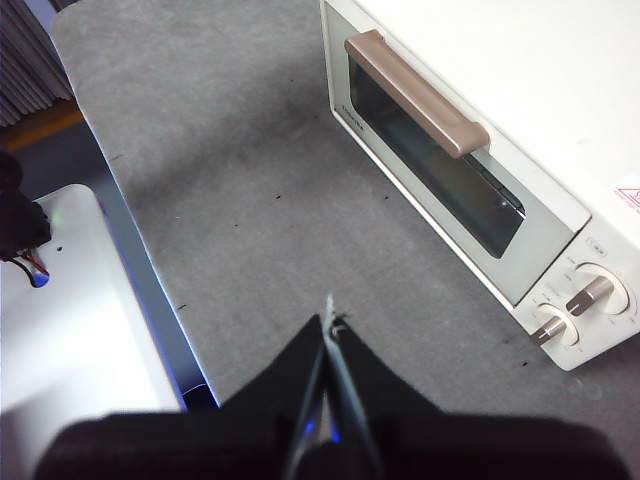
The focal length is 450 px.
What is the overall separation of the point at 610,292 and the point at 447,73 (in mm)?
173

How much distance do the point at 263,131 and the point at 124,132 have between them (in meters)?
0.178

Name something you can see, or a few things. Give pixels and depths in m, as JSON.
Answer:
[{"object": "beige handle", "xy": [416, 94], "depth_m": 0.312}]

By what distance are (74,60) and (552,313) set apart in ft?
2.234

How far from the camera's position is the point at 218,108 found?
57.8cm

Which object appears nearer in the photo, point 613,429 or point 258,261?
point 613,429

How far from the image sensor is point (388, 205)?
0.495 meters

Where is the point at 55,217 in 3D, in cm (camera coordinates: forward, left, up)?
(51.5, 30.9, 2.4)

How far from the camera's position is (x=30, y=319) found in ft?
1.506

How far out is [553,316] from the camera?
338mm

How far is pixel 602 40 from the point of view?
308 mm

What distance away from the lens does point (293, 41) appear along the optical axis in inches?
24.65

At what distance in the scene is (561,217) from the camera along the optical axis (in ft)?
0.916

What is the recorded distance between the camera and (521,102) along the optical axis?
0.949 ft

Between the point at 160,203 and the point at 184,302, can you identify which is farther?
the point at 160,203

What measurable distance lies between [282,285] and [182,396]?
140mm

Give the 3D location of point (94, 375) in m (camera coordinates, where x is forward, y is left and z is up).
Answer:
(0.430, 0.221, -0.130)

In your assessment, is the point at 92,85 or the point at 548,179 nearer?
the point at 548,179
